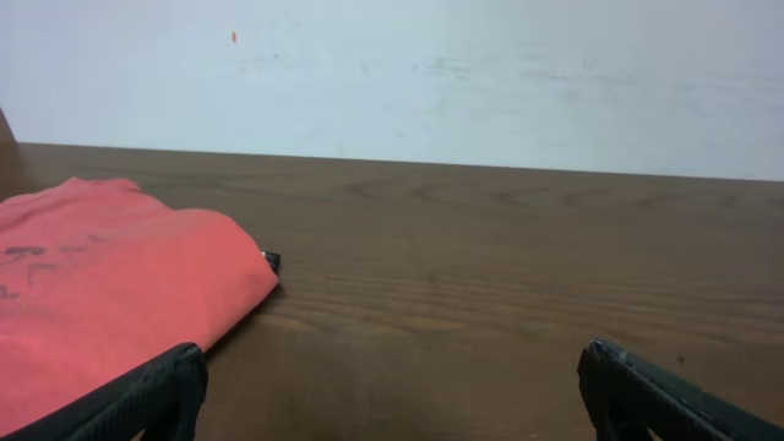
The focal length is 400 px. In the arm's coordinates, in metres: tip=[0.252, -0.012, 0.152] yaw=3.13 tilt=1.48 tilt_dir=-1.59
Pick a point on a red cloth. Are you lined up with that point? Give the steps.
Red cloth: at (135, 276)
Spot straight below the gripper: below the picture
Gap right in the picture ~ -0.171 m
Gap up in the picture ~ 0.148 m
Picture right, in the arm's axes = (cos(yaw), sin(yaw)) = (cos(3.13), sin(3.13)) = (-1.000, 0.012)
Picture up, in the arm's axes = (-sin(yaw), cos(yaw)) = (-0.012, -1.000)
Move = gap right * picture right + gap up * picture up = -0.171 * (-1.000, 0.012) + 0.148 * (-0.012, -1.000) = (0.169, -0.150) m
Target = tip + move = (0.252, -0.012) + (0.169, -0.150) = (0.421, -0.162) m
Distance to move = sqrt(0.169**2 + (-0.150)**2) = 0.226 m
Lined up (within 0.02 m)? 0.226 >= 0.02, so no
